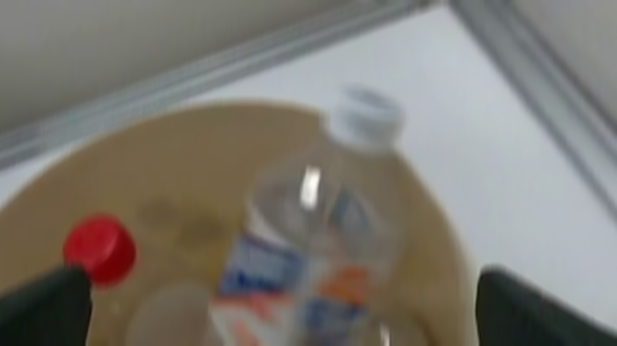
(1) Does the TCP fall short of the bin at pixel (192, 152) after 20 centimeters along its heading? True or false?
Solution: false
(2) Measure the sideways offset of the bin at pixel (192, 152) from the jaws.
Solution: left: 5.4 centimeters
